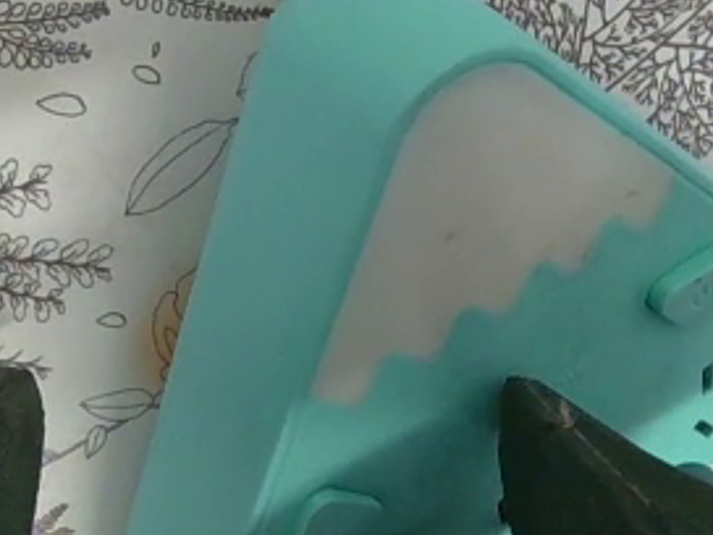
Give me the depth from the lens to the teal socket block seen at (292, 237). 124 millimetres
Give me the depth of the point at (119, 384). 170 millimetres
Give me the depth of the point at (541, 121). 123 millimetres
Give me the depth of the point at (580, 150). 129 millimetres
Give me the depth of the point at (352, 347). 128 millimetres
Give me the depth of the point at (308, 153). 120 millimetres
